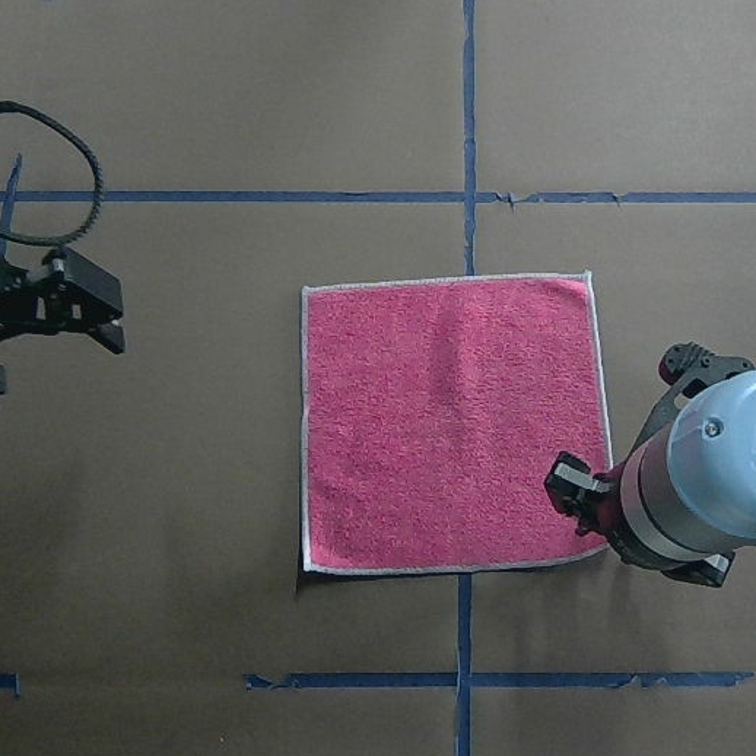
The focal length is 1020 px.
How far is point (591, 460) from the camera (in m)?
0.815
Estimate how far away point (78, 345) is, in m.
0.849
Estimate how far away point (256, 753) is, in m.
0.737
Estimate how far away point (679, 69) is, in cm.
94.4
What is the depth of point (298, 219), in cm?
89.1
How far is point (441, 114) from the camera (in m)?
0.930
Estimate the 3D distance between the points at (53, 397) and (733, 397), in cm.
59.1
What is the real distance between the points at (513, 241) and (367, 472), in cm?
23.5
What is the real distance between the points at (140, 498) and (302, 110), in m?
0.370
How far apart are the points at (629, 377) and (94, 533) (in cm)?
44.1
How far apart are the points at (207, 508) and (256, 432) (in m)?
0.070
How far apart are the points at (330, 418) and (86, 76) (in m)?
0.404
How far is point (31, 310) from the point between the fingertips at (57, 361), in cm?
9.0
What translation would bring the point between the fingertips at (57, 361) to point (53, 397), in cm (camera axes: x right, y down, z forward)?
-4.9, 3.4, 10.7
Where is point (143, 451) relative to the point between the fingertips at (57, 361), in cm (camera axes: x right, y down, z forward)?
2.8, 7.6, 9.5
